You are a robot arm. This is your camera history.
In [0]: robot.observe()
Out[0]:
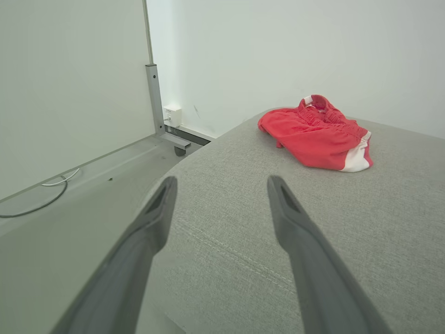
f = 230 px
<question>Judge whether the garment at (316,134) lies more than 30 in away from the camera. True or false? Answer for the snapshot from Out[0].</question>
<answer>false</answer>
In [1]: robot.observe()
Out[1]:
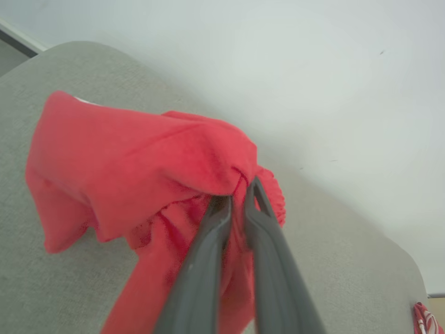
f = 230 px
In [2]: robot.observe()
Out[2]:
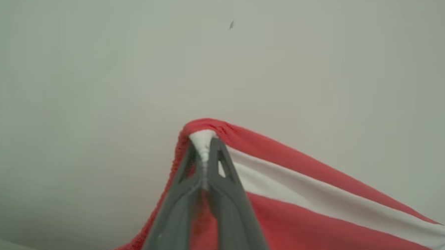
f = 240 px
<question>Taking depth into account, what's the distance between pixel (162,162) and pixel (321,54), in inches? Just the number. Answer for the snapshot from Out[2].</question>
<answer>10.1</answer>
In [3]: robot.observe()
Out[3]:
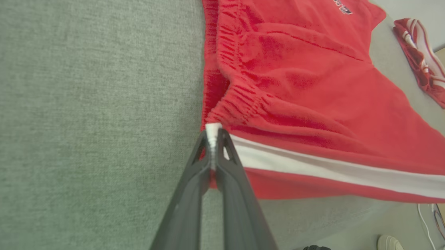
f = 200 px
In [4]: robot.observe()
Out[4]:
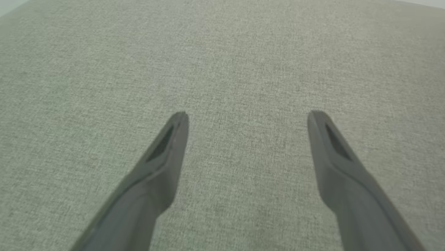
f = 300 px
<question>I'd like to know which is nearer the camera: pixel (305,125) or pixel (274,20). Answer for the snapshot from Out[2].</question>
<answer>pixel (274,20)</answer>
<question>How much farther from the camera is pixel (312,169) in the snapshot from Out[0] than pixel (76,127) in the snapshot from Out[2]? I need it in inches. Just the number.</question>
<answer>2.2</answer>
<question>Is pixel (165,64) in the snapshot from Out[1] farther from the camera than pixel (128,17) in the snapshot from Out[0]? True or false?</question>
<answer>false</answer>
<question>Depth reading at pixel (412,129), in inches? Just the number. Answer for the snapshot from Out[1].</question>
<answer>20.2</answer>
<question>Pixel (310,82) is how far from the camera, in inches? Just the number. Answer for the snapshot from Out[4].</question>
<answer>9.1</answer>
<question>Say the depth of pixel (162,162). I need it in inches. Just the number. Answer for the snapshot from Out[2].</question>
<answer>13.0</answer>
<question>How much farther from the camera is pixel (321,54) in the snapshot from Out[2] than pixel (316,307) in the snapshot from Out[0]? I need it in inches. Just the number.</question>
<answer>10.7</answer>
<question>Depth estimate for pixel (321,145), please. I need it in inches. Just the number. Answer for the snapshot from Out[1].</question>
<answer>23.4</answer>
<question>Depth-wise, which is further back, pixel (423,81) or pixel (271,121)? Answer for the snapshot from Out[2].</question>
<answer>pixel (423,81)</answer>
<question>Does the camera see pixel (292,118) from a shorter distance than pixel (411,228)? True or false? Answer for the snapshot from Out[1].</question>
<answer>true</answer>
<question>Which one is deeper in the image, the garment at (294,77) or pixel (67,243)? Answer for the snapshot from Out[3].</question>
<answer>garment at (294,77)</answer>
